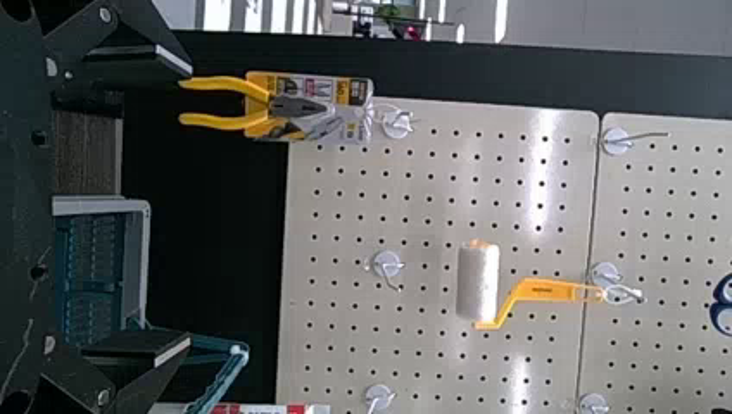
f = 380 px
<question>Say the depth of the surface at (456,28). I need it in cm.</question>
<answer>210.3 centimeters</answer>
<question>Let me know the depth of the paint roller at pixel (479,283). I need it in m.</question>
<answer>0.377 meters</answer>
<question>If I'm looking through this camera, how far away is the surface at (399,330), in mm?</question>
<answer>490 millimeters</answer>
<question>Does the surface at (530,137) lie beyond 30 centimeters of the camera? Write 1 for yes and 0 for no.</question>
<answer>1</answer>
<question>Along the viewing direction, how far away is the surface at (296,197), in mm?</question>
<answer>485 millimeters</answer>
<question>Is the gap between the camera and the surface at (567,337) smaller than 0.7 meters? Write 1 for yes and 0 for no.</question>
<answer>1</answer>
